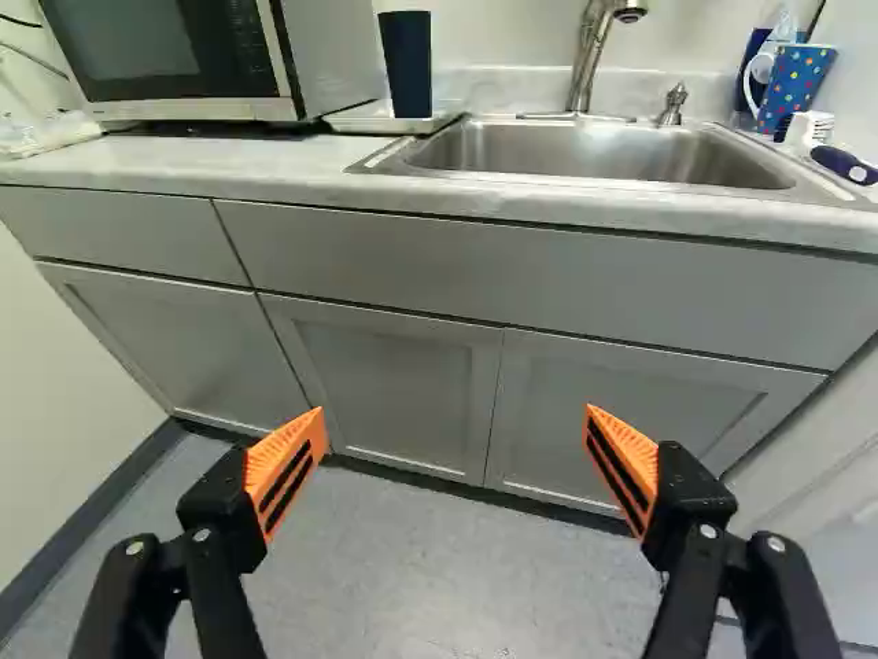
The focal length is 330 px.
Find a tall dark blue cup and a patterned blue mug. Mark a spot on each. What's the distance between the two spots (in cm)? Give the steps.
Tall dark blue cup: pixel (406, 47), depth ≈ 52.6 cm
Patterned blue mug: pixel (803, 65), depth ≈ 52.0 cm
Offset across the image ≈ 66.9 cm
Depth offset = 52.6 − 52.0 = 0.6 cm
Straight-line distance = √(offset across the image² + depth offset²) = √(66.9² + 0.6²) = 66.9 cm
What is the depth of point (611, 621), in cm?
74.6
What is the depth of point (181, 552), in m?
0.101
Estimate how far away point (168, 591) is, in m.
0.104
